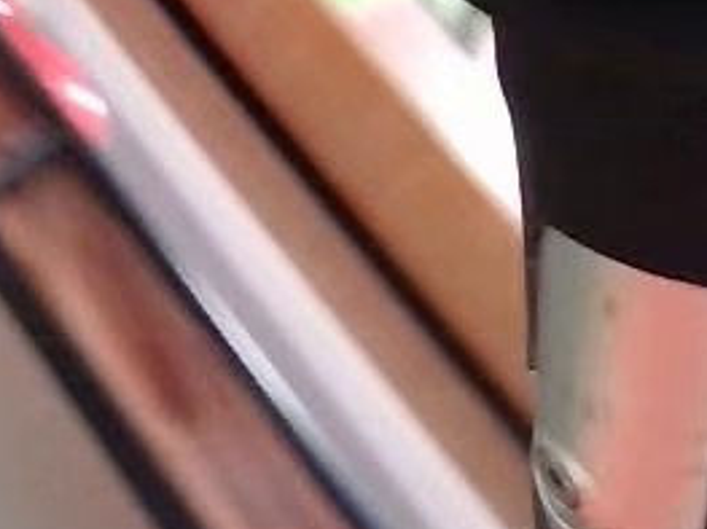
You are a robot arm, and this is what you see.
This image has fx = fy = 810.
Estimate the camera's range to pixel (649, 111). 2.7 in
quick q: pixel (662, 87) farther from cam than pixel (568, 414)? no
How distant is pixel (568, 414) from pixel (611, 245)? 1.0 in
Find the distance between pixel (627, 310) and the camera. 3.3 in
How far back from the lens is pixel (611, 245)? 3.1 in
